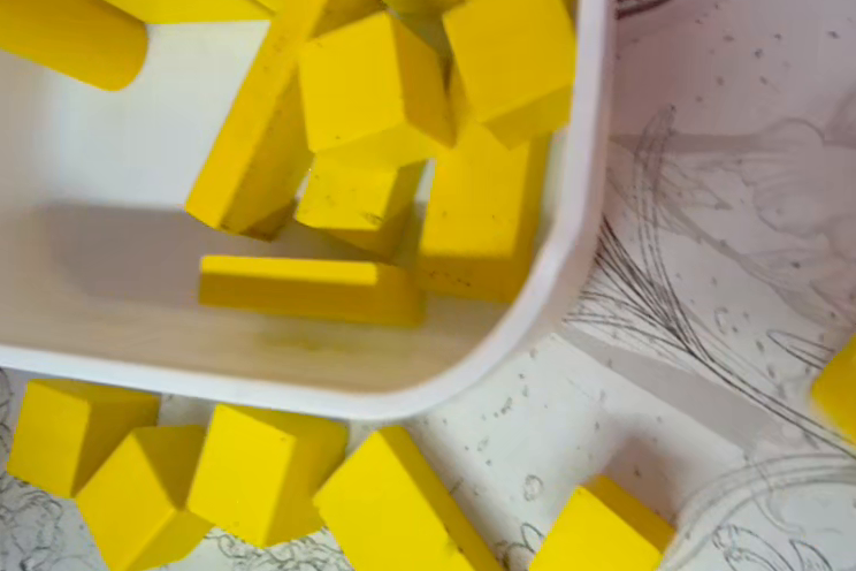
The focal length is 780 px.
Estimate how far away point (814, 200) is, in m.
0.207
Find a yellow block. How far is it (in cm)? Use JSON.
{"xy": [18, 8], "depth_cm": 24.9}
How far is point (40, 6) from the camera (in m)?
0.256
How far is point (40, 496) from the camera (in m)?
0.284
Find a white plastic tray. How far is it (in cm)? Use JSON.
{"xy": [27, 243], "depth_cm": 29.1}
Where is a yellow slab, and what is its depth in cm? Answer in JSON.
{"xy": [341, 291], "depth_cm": 21.6}
